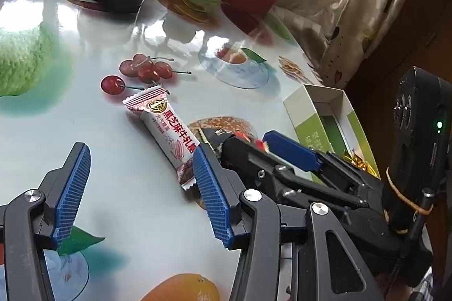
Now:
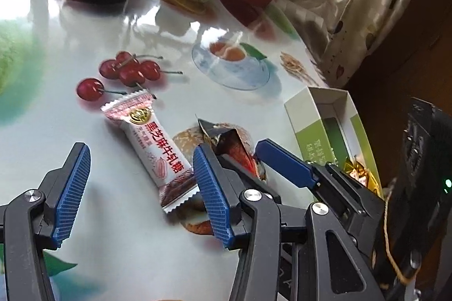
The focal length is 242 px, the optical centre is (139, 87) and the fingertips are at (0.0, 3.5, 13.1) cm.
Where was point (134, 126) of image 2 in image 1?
[153, 114]
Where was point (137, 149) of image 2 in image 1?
[156, 135]
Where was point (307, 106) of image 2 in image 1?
[304, 101]
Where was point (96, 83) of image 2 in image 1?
[118, 80]
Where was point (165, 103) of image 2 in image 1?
[178, 97]
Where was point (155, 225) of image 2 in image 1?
[174, 201]
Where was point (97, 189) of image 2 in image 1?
[121, 169]
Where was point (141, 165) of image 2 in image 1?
[159, 149]
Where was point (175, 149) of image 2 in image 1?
[189, 133]
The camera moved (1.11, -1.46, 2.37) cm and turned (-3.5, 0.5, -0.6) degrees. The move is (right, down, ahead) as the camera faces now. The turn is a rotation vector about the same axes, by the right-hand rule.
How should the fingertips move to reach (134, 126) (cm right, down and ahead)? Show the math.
In image 1: (153, 114)
Lens distortion: small
With the camera's turn undone = (153, 114) rotated by (3.5, -0.5, 0.6) degrees = (151, 99)
Disparity in y = 99 - 126 = -27 px
Pixels from centre = 99 - 87 = 12 px
Depth = (focal length * move down - pixels from centre * move ahead) / disparity = (242 * (-1.46) - 12 * 2.37) / (-27) = (-353.32 - 28.44) / (-27) = -381.76 / (-27) = 14.1 cm
Right of the camera = (x - centre x) * depth / focal length = (134 - 139) * 14.1 / 242 = -0.3 cm
Down from the camera = (y - centre y) * depth / focal length = (126 - 87) * 14.1 / 242 = 2.3 cm
Offset = (right, down, depth) - fingertips = (-0.3, 2.3, 14.1) - (0.0, 3.5, 13.1) = (-0.3, -1.2, 1.0) cm
Between the fingers? maybe
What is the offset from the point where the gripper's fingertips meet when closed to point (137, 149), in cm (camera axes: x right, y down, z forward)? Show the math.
In image 1: (156, 135)
Lens distortion: small
With the camera's turn undone = (156, 135) rotated by (3.5, -0.5, 0.6) degrees = (153, 120)
Disparity in y = 120 - 149 = -29 px
Pixels from centre = 120 - 87 = 33 px
Depth = (focal length * move down - pixels from centre * move ahead) / disparity = (242 * (-1.46) - 33 * 2.37) / (-29) = (-353.32 - 78.21) / (-29) = -431.53 / (-29) = 14.9 cm
Right of the camera = (x - centre x) * depth / focal length = (137 - 139) * 14.9 / 242 = -0.1 cm
Down from the camera = (y - centre y) * depth / focal length = (149 - 87) * 14.9 / 242 = 3.8 cm
Offset = (right, down, depth) - fingertips = (-0.1, 3.8, 14.9) - (0.0, 3.5, 13.1) = (-0.1, 0.3, 1.8) cm
Between the fingers? no
